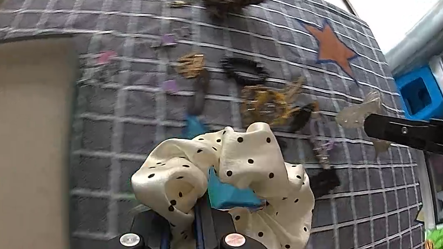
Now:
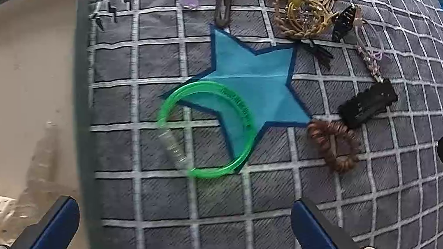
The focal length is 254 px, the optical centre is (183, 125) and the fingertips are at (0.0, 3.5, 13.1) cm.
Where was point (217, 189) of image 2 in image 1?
out of view
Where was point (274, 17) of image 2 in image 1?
[242, 108]
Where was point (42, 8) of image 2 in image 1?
[33, 60]
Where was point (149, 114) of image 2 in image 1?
[125, 187]
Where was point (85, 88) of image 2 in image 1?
[70, 156]
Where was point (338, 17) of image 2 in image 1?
[298, 111]
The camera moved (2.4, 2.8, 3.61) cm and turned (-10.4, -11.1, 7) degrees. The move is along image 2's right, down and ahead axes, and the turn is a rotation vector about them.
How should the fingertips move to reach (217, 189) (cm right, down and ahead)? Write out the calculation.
In image 1: out of view, so can't triangulate
Depth by eye ~ 19.6 cm
Right of the camera ~ 2.7 cm
Down from the camera ~ 5.1 cm
From the fingertips = (right, down, depth) - fingertips = (2.7, 5.1, 19.6) - (0.0, 3.5, 13.1) = (2.7, 1.6, 6.5) cm
Is that point where the fingertips would close? no
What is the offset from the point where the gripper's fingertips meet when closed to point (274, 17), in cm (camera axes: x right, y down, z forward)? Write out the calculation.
In image 1: (242, 108)
Lens distortion: too large to triangulate
Depth by eye ~ 22.3 cm
Right of the camera ~ 9.0 cm
Down from the camera ~ -10.7 cm
From the fingertips = (right, down, depth) - fingertips = (9.0, -10.7, 22.3) - (0.0, 3.5, 13.1) = (9.0, -14.2, 9.2) cm
Is that point where the fingertips would close? no
